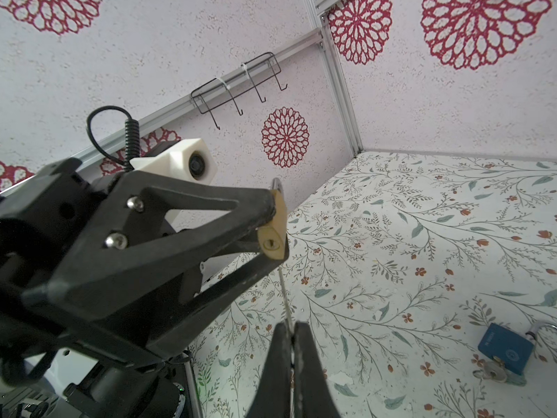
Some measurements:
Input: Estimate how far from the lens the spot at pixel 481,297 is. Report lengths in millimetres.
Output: 299 mm, roughly.
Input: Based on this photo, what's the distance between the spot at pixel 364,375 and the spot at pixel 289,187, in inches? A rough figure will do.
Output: The distance is about 22 in.
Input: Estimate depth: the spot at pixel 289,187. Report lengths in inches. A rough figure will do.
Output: 30 in, roughly.
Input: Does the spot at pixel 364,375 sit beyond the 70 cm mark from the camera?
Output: no
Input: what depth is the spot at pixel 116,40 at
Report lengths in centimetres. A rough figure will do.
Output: I'd say 50 cm.
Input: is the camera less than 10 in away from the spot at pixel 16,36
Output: no
